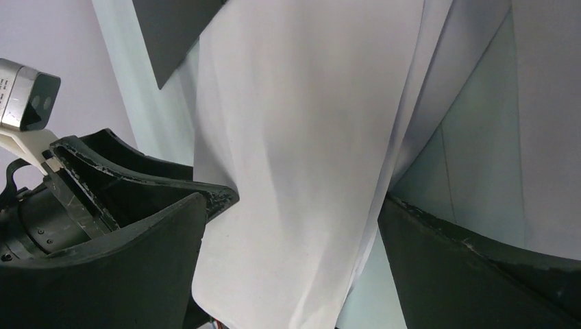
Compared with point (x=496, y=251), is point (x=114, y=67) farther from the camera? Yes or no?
yes
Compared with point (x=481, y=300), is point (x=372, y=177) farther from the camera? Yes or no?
yes
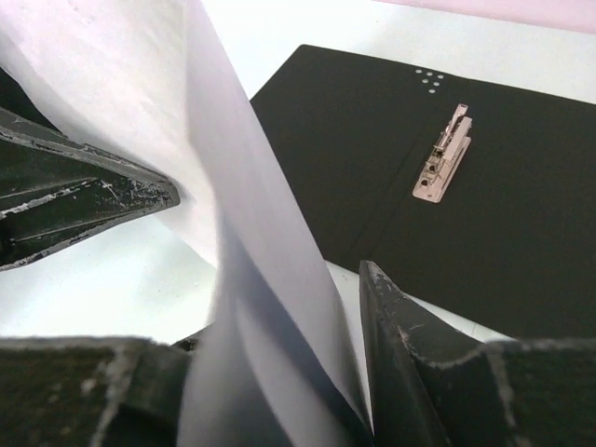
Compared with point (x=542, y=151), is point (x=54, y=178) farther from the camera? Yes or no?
no
